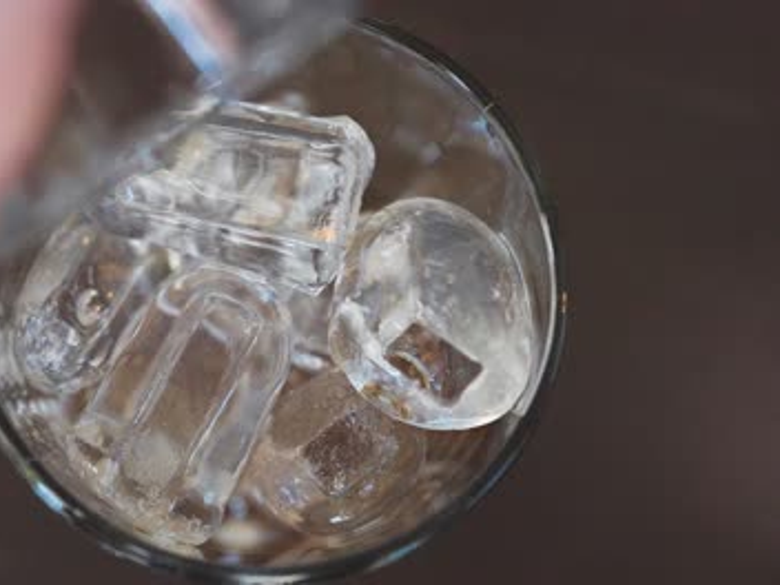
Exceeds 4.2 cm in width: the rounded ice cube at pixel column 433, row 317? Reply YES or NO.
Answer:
NO
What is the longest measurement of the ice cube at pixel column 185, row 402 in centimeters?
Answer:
3.5 cm
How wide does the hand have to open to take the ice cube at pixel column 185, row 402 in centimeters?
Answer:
2.1 cm
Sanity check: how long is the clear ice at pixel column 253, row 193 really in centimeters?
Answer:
3.5 cm
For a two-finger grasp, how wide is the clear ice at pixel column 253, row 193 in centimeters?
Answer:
2.2 cm
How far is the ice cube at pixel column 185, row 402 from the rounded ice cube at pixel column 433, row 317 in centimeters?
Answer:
3.4 cm
